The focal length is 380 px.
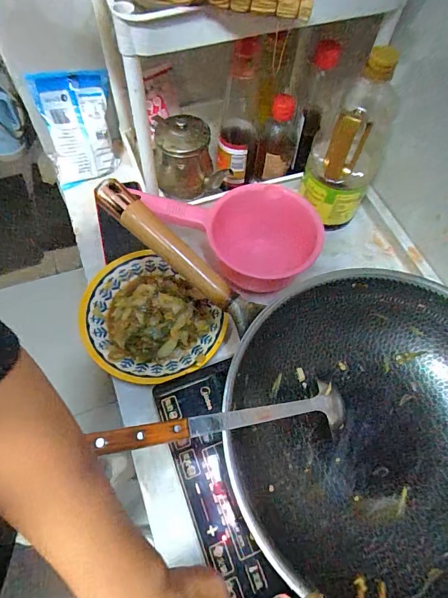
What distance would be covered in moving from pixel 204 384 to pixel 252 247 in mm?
251

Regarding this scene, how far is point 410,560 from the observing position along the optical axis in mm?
359

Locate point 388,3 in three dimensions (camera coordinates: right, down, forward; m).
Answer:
(0.186, -0.334, 0.426)

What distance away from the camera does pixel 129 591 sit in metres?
0.233

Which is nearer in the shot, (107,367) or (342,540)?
(342,540)

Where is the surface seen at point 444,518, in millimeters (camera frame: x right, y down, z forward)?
(226, 224, 386)

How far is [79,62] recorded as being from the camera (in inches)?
23.08

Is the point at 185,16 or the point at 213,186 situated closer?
the point at 185,16

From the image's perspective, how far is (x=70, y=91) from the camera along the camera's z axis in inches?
23.02

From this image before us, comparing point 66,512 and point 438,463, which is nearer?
point 66,512

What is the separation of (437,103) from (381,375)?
37.4cm

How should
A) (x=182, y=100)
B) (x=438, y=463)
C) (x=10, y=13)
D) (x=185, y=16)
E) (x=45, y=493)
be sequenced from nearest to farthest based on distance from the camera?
(x=45, y=493) < (x=185, y=16) < (x=438, y=463) < (x=10, y=13) < (x=182, y=100)

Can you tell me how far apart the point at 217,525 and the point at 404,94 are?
0.596 metres

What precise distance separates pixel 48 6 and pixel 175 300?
417 millimetres

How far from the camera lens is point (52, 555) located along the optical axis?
22.0 centimetres

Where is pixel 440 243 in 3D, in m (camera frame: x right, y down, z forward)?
(0.307, -0.079, 0.536)

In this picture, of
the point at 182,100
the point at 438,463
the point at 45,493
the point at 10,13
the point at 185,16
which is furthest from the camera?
the point at 182,100

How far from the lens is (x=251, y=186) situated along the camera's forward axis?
0.546m

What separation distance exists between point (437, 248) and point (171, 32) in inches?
17.28

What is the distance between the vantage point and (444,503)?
0.395 metres

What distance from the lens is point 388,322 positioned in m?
0.463

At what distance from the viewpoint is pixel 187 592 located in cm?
25.7

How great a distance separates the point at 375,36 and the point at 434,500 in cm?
54.9
